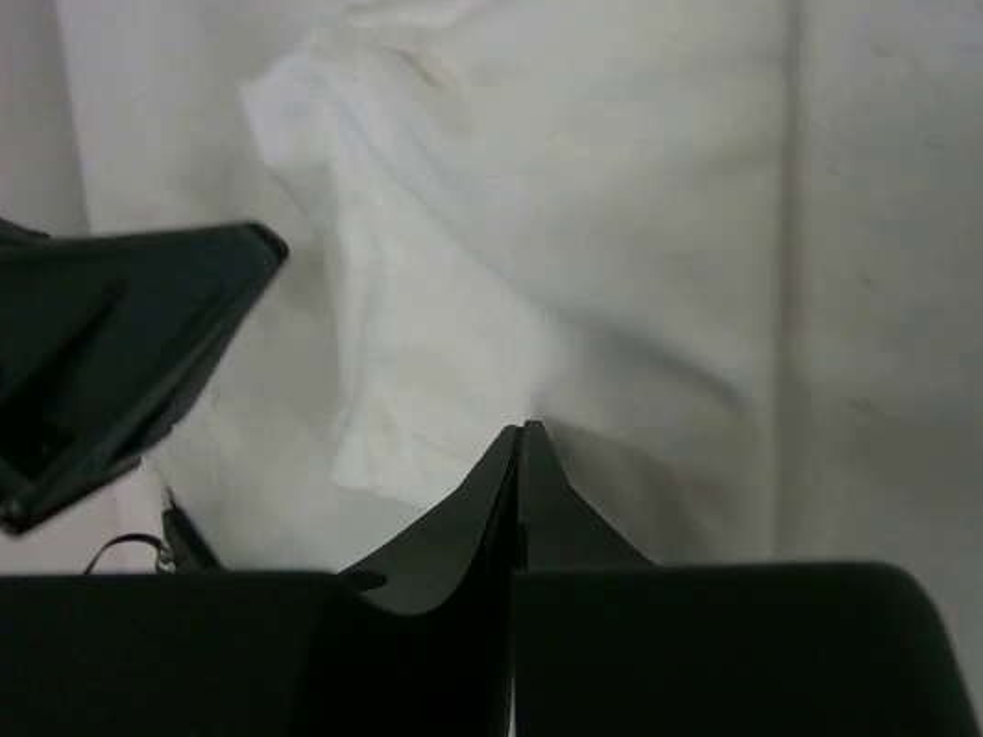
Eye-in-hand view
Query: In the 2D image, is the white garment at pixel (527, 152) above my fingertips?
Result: Yes.
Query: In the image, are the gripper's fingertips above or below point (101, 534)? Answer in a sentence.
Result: In the image, the gripper's fingertips are above point (101, 534).
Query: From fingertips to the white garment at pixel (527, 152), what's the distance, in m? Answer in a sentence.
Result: The Euclidean distance from the gripper fingertips to the white garment at pixel (527, 152) is 0.066 metres.
